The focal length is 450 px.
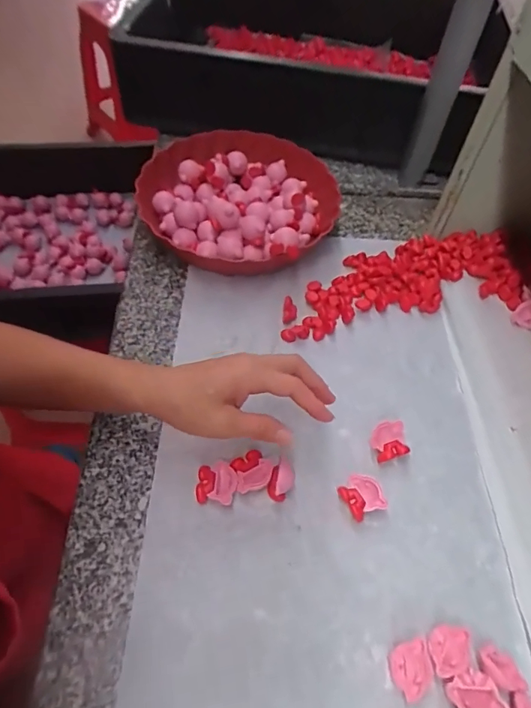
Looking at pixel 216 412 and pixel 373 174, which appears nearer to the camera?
pixel 216 412

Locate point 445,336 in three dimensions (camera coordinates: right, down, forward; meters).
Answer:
(0.202, -0.020, 0.505)

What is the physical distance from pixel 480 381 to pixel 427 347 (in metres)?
0.063

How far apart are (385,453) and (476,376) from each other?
0.144m

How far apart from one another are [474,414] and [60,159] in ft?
3.229

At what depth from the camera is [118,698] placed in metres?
0.305

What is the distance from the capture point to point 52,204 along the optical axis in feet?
2.985

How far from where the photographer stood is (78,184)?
106.5cm

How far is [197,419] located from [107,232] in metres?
0.713

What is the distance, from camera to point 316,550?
0.369m

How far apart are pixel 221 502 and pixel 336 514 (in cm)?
9.9

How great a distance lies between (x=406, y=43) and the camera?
0.852 metres

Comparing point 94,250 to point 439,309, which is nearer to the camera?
point 439,309

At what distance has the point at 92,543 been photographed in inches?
14.15

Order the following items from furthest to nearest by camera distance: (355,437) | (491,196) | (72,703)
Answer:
(491,196)
(355,437)
(72,703)

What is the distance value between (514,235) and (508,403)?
0.241m

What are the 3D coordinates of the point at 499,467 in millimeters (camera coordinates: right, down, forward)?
(214, 104, 413)

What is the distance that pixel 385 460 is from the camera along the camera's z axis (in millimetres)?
410

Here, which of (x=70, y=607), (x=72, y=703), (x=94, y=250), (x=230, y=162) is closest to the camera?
(x=72, y=703)

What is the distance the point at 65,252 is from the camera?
2.783 ft

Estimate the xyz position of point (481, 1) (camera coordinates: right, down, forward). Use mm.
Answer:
(228, -372, 475)

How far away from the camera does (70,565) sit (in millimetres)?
350

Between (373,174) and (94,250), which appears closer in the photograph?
(373,174)
